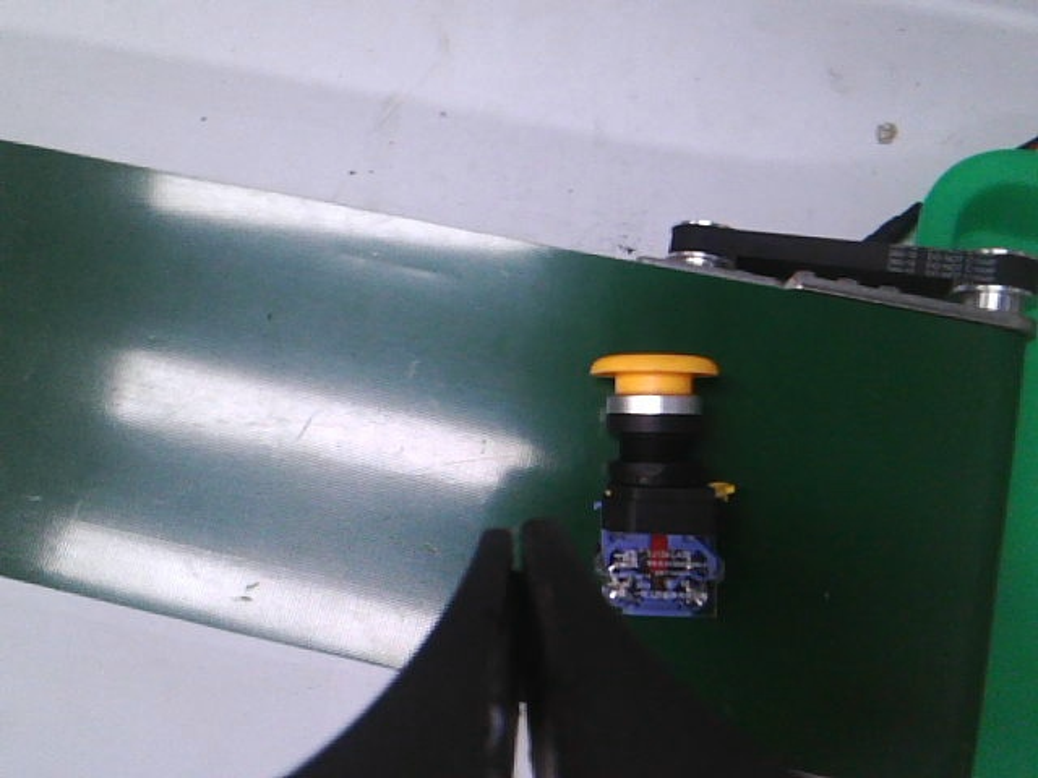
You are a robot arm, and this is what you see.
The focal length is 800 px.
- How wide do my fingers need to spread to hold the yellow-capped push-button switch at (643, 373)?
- 1.3cm
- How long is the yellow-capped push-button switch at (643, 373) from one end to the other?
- 4.0cm
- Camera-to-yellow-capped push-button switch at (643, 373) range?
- 24.8cm
